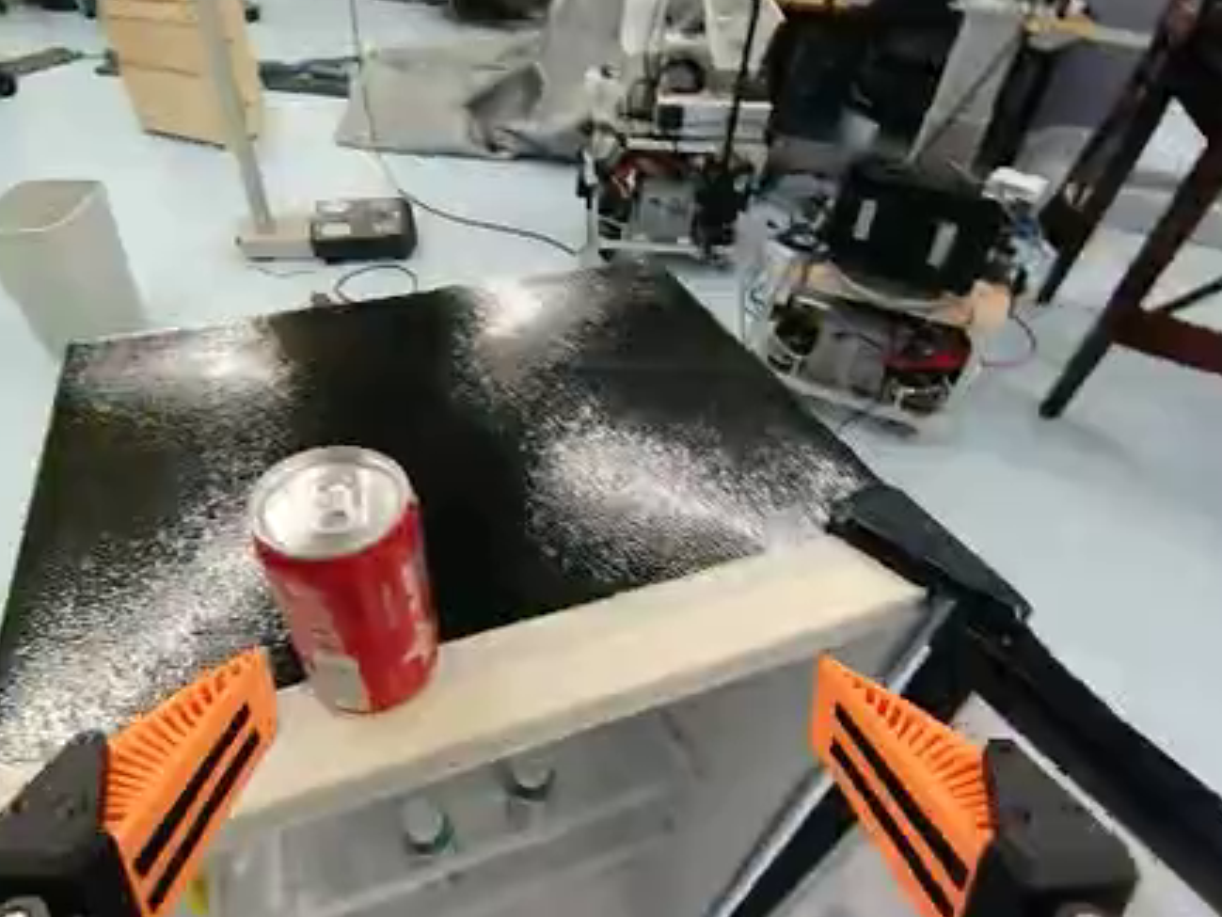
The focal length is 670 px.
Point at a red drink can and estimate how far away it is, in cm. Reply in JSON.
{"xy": [348, 588], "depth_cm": 23.1}
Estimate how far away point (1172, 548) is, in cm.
147.8
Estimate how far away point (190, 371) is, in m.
0.470
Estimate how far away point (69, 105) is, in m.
3.521
